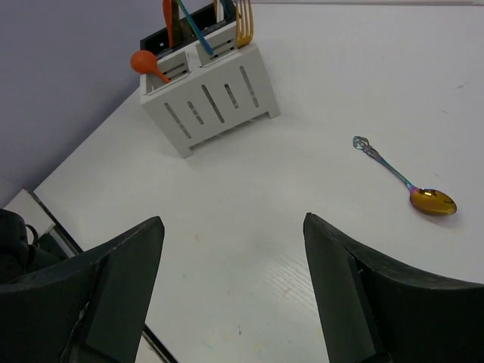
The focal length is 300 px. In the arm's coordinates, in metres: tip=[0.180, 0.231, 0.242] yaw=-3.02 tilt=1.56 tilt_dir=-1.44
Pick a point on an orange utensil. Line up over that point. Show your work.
Orange utensil: pixel (144, 60)
Spot straight below the gripper: (315, 327)
Gap right in the image ≈ -0.180 m
Gap up in the image ≈ 0.367 m
Image right, in the arm's axes = (cos(yaw), sin(yaw)) = (cos(-3.02), sin(-3.02)) = (-0.993, -0.121)
Image up, in the arm's axes = (-sin(yaw), cos(yaw)) = (0.121, -0.993)
Move = gap right * image right + gap up * image up = -0.180 * (-0.993, -0.121) + 0.367 * (0.121, -0.993) = (0.223, -0.343) m
Goal = tip + move = (0.180, 0.231) + (0.223, -0.343) = (0.403, -0.112) m
Distance to move = sqrt(0.223^2 + (-0.343)^2) = 0.409 m
Already lined up (within 0.02 m)? 0.409 >= 0.02, so no
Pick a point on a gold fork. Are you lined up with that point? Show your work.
Gold fork: pixel (244, 20)
Spot straight below the gripper: (315, 327)
Gap right in the image ≈ -0.006 m
Gap up in the image ≈ 0.329 m
Image right, in the arm's axes = (cos(yaw), sin(yaw)) = (cos(-3.02), sin(-3.02)) = (-0.993, -0.121)
Image up, in the arm's axes = (-sin(yaw), cos(yaw)) = (0.121, -0.993)
Move = gap right * image right + gap up * image up = -0.006 * (-0.993, -0.121) + 0.329 * (0.121, -0.993) = (0.046, -0.326) m
Goal = tip + move = (0.180, 0.231) + (0.046, -0.326) = (0.226, -0.095) m
Distance to move = sqrt(0.046^2 + (-0.326)^2) = 0.329 m
Lined up (within 0.02 m)? 0.329 >= 0.02, so no
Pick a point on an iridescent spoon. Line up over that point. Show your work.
Iridescent spoon: pixel (429, 200)
Spot straight below the gripper: (315, 327)
Gap right in the image ≈ 0.147 m
Gap up in the image ≈ 0.112 m
Image right, in the arm's axes = (cos(yaw), sin(yaw)) = (cos(-3.02), sin(-3.02)) = (-0.993, -0.121)
Image up, in the arm's axes = (-sin(yaw), cos(yaw)) = (0.121, -0.993)
Move = gap right * image right + gap up * image up = 0.147 * (-0.993, -0.121) + 0.112 * (0.121, -0.993) = (-0.132, -0.129) m
Goal = tip + move = (0.180, 0.231) + (-0.132, -0.129) = (0.048, 0.102) m
Distance to move = sqrt((-0.132)^2 + (-0.129)^2) = 0.185 m
Already lined up (within 0.02 m)? 0.185 >= 0.02, so no
